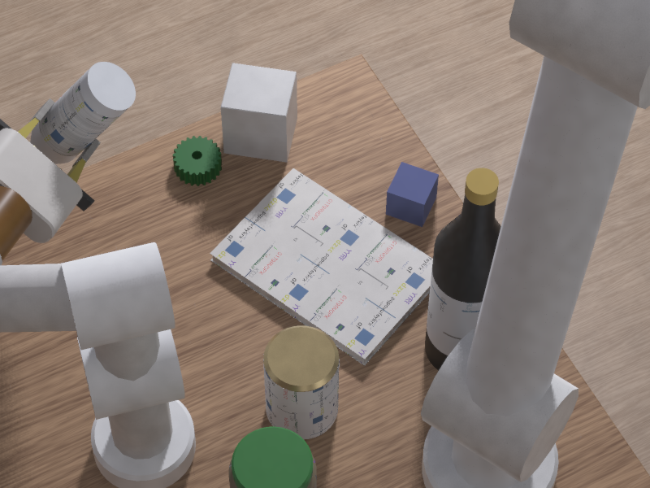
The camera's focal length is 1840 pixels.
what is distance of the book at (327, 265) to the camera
From the viewpoint of this photo, the book at (327, 265) is 197 cm away.
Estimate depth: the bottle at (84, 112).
The bottle at (84, 112) has a depth from the camera of 181 cm.
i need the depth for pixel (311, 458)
Relative to the camera, pixel (311, 458) sits at a depth of 171 cm.
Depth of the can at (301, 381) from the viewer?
The camera is separated from the can at (301, 381) by 178 cm.
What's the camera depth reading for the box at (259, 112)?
The range from the camera to the box at (259, 112) is 199 cm.
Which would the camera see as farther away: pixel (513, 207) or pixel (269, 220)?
Depth comparison of pixel (513, 207) and pixel (269, 220): the farther is pixel (269, 220).
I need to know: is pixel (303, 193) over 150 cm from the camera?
Yes.
